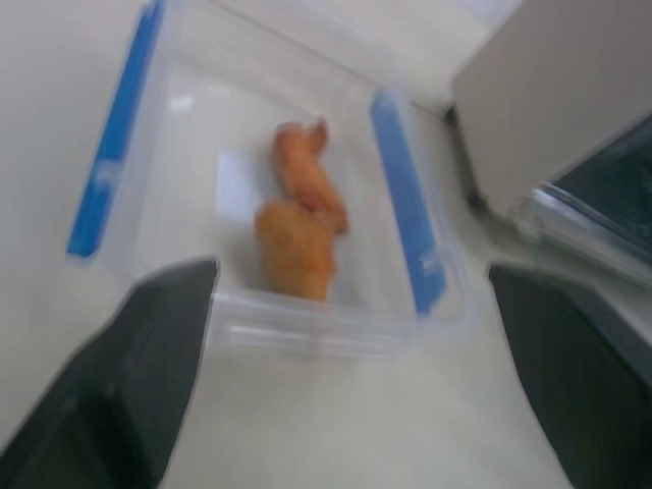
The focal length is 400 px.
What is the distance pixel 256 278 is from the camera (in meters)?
0.18

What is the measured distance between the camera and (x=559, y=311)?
71 mm

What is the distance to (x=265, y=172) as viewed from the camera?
0.22 m

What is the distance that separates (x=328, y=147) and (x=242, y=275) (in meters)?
0.12

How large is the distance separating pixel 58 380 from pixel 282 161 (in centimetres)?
17.8

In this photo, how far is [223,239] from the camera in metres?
0.19

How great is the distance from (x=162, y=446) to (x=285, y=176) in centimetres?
17.0

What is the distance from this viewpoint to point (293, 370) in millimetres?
169

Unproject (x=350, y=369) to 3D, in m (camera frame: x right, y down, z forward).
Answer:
(0.012, 0.056, 0.182)

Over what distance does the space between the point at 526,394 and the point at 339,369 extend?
0.11 meters

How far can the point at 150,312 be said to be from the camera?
6.7 cm

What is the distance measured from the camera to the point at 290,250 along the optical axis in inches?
7.28

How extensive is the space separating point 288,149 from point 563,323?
0.18m

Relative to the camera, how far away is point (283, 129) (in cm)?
22.9

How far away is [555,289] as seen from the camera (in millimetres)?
72

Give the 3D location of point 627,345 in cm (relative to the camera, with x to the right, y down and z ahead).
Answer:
(4.6, 1.5, 6.0)

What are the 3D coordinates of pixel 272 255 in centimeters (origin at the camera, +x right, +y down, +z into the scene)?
(-2.5, 0.4, 18.7)
